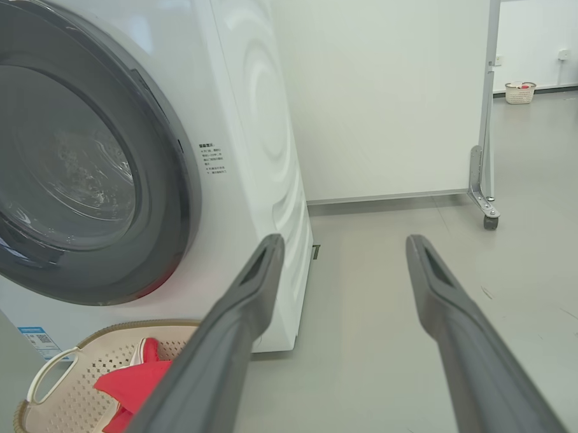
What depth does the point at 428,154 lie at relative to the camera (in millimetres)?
1029

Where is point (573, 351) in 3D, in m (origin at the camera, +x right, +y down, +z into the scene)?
(0.536, 0.255, 0.495)

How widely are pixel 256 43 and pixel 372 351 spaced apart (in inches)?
26.15

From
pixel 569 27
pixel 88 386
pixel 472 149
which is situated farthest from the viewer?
pixel 569 27

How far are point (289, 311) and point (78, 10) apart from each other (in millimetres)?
573

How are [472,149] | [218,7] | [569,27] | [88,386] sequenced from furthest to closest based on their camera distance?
1. [569,27]
2. [472,149]
3. [88,386]
4. [218,7]

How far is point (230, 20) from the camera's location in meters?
0.487

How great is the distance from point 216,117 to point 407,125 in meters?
0.749

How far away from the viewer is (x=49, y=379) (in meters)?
0.779

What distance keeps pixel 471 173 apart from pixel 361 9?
620mm

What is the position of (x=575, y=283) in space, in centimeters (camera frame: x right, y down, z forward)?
(67.8, 15.6, 63.7)

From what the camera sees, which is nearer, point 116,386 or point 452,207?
point 116,386

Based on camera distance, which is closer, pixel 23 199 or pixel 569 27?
pixel 23 199

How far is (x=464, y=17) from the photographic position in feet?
2.786

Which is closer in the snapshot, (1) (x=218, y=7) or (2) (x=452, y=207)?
(1) (x=218, y=7)

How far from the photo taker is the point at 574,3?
102.82 inches

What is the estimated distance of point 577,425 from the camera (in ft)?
1.279

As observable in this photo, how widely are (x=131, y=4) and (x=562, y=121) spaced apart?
2.539 metres

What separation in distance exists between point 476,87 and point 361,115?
1.191 ft

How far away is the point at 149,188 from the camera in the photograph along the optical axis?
19.14 inches

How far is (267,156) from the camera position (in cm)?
62.2

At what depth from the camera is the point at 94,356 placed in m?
0.633

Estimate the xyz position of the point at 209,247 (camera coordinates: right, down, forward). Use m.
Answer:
(-0.133, 0.053, 0.547)
